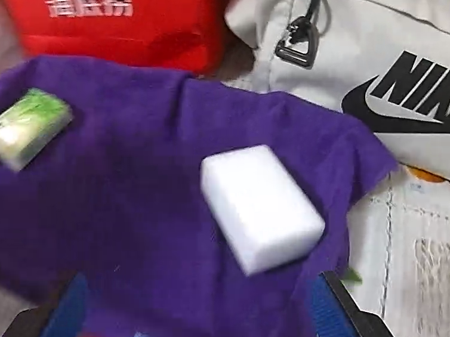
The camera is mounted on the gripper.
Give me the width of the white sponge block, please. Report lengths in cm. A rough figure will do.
6 centimetres

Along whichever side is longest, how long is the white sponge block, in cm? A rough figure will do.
8 centimetres

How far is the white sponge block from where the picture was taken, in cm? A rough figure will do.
21 centimetres

